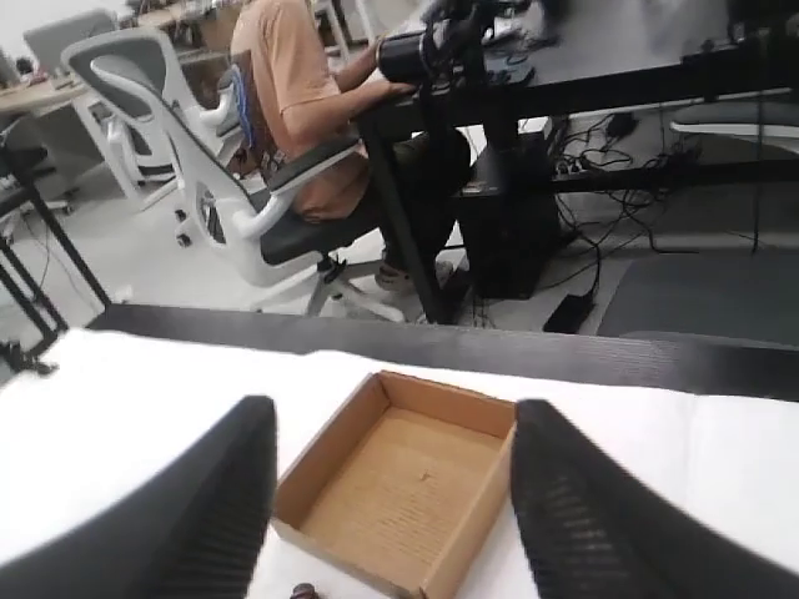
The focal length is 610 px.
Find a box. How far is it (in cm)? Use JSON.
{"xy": [395, 493], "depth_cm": 49.6}
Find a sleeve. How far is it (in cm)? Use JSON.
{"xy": [295, 53], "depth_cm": 125.8}
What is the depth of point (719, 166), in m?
1.998
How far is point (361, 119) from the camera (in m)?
1.424
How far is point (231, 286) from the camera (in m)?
2.356
